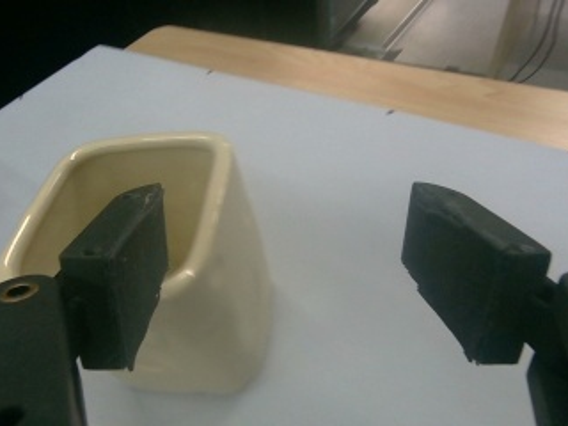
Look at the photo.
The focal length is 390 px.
<question>Distance of the surface at [565, 245] from the lens?</question>
<answer>It's 22.9 cm away.</answer>
<question>Need to know the nearer one: the surface at [252, 146] or the surface at [483, 311].</question>
<answer>I'd say the surface at [483, 311].</answer>
<question>Let me know the depth of the surface at [410, 34].</question>
<answer>Its depth is about 174.1 cm.</answer>
<question>What's the distance from my viewpoint to the surface at [39, 96]?</question>
<answer>Looks like 43.1 cm.</answer>
<question>Give the depth of the surface at [187, 268] relative to the camera.</question>
<answer>Somewhere near 11.8 cm.</answer>
<question>Guess how far the surface at [526, 64] is from the lens.</question>
<answer>Looks like 143.7 cm.</answer>
<question>Calculate the distance from the surface at [252, 146] to the surface at [483, 311].</question>
<answer>About 26.3 cm apart.</answer>
